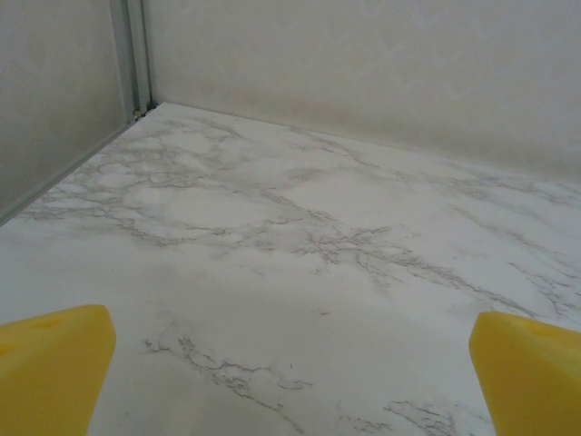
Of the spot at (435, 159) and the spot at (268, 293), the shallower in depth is the spot at (268, 293).
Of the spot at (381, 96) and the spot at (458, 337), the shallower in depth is the spot at (458, 337).
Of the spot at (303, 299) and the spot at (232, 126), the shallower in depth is the spot at (303, 299).
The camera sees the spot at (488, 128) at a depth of 45.1 centimeters.
